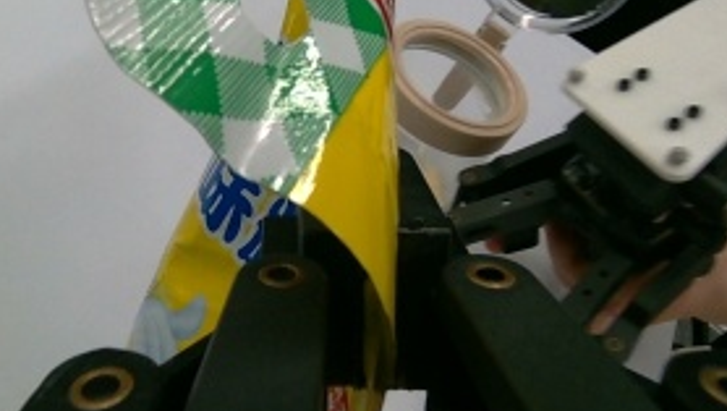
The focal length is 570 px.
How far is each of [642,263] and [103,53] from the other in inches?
11.79

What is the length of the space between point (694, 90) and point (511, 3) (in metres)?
0.132

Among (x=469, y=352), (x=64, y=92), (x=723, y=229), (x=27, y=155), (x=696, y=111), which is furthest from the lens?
(x=64, y=92)

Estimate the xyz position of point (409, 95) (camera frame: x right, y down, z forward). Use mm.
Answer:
(20, -51, 264)

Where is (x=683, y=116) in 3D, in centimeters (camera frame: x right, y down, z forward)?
(10.2, -2.9, 19.5)

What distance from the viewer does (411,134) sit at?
0.902 feet

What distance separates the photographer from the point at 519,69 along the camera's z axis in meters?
0.479

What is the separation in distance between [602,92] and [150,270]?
0.207m

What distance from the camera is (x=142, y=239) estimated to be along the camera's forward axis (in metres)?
0.272

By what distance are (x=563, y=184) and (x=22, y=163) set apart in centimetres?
25.5

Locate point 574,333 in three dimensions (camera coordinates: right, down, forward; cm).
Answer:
(2.3, 1.4, 6.7)

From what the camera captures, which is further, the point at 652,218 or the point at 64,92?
the point at 64,92

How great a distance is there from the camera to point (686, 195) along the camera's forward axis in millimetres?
209

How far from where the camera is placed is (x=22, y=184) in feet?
0.851

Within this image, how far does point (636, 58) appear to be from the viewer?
0.210 metres

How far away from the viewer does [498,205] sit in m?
0.260

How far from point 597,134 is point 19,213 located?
0.828 feet

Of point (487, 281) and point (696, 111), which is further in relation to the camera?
point (696, 111)

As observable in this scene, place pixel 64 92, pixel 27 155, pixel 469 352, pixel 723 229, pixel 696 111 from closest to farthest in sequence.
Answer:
pixel 469 352 < pixel 696 111 < pixel 723 229 < pixel 27 155 < pixel 64 92

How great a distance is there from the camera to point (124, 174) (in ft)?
0.940

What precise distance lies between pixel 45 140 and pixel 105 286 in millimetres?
90

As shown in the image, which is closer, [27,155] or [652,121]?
[652,121]

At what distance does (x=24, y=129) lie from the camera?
0.275 metres
